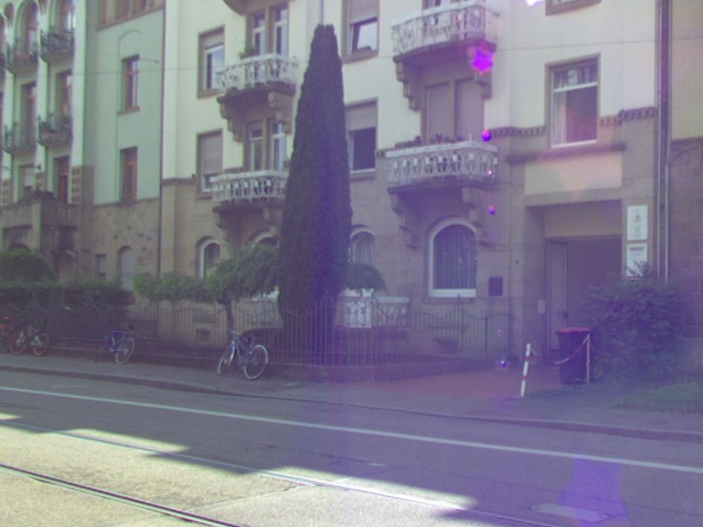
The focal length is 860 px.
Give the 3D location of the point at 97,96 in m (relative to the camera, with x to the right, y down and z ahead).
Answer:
(-9.86, -6.44, 36.48)

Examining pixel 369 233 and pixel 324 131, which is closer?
pixel 324 131

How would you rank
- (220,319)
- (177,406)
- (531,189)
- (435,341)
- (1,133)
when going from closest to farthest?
(177,406), (531,189), (435,341), (220,319), (1,133)

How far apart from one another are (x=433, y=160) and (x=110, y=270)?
58.9 feet

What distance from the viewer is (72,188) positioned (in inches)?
1437

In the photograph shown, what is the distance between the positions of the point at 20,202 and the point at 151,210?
7803 mm

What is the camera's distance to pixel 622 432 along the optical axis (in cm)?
1095

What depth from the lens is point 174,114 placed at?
3221cm

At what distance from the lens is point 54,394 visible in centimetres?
1629

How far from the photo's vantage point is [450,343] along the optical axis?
2220 cm

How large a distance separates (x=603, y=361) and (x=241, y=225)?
51.4 ft

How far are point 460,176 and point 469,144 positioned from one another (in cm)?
109

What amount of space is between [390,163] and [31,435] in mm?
15760

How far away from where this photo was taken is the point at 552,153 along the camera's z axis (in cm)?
2018

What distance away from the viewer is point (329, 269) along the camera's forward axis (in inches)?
729

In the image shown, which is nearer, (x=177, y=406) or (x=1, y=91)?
(x=177, y=406)

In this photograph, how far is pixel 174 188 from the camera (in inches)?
1265

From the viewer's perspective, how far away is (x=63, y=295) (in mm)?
30011

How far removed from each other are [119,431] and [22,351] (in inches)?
656

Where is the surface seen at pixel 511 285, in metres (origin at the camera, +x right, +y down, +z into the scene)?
(3.97, 0.51, 21.09)

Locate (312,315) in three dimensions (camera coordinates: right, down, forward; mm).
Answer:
(-764, 1060, 18472)

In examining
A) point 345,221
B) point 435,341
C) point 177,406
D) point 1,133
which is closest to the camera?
point 177,406

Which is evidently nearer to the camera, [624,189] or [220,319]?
[624,189]
